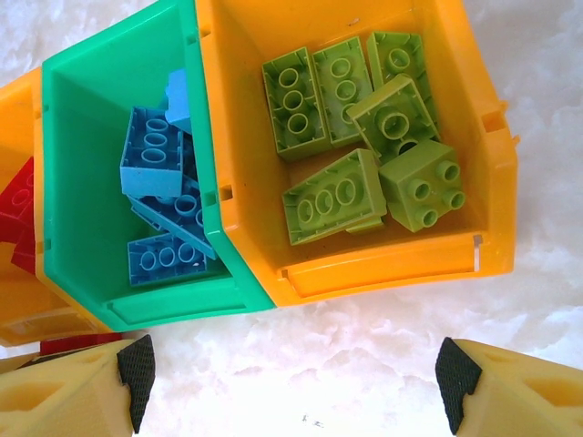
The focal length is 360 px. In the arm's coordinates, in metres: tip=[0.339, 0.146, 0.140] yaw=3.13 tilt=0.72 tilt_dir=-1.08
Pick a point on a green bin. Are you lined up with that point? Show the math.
Green bin: pixel (183, 306)
Where the gripper would land if lowered straight down: (378, 314)
Error right in the picture ≈ -0.109 m
Error up in the picture ≈ 0.006 m
Picture right, in the arm's axes = (cos(yaw), sin(yaw)) = (cos(3.13), sin(3.13)) = (-1.000, 0.012)
Picture up, in the arm's axes = (-sin(yaw), cos(yaw)) = (-0.012, -1.000)
Move = error right × picture right + error up × picture up = -0.109 × (-1.000, 0.012) + 0.006 × (-0.012, -1.000) = (0.109, -0.007) m
New position = tip + move = (0.339, 0.146) + (0.109, -0.007) = (0.448, 0.139) m
Length of the move = √(0.109² + (-0.007)²) = 0.109 m
Lined up (within 0.02 m)? 0.109 ≥ 0.02, so no
